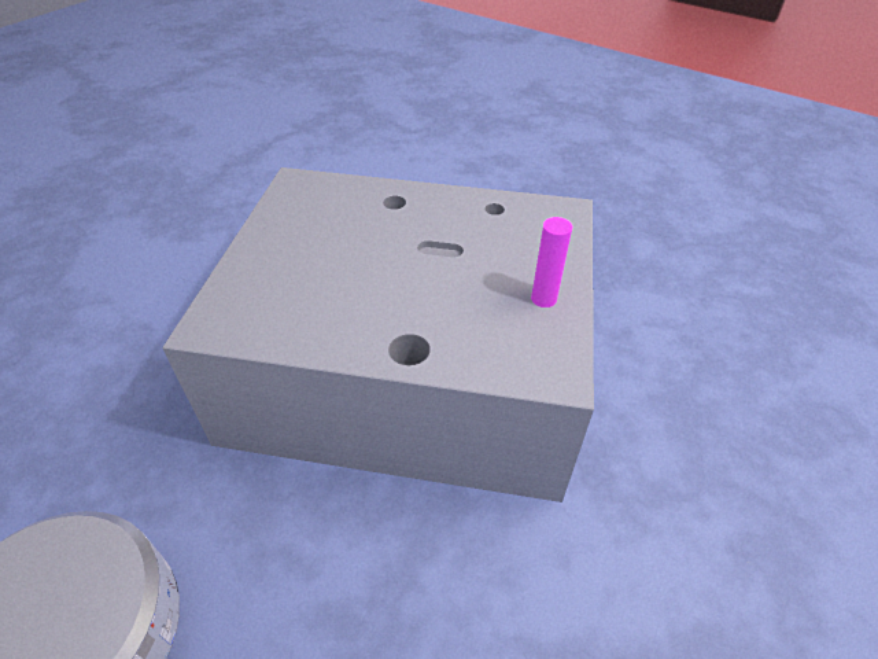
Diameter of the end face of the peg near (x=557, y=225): 0.5 inches
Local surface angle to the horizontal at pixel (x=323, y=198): 0°
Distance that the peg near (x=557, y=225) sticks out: 1.7 inches
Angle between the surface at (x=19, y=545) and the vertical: 90°
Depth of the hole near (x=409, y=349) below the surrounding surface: 0.8 inches
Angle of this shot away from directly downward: 43°
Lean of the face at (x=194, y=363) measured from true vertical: 0°
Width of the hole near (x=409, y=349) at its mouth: 0.7 inches
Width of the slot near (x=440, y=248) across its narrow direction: 0.4 inches
